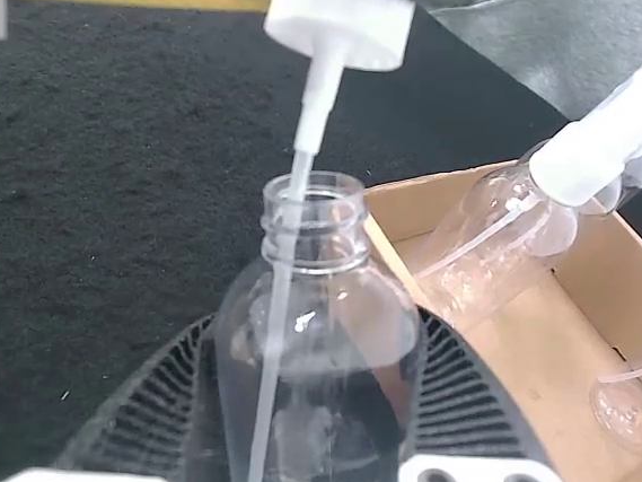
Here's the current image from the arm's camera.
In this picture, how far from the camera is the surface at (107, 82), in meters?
0.272 meters.

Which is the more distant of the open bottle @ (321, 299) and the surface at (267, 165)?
The surface at (267, 165).

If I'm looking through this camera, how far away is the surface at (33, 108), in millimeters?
246 millimeters.

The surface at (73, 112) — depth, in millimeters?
253 millimeters.

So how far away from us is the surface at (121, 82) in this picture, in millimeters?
276 millimeters.

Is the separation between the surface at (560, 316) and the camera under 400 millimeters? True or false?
True.

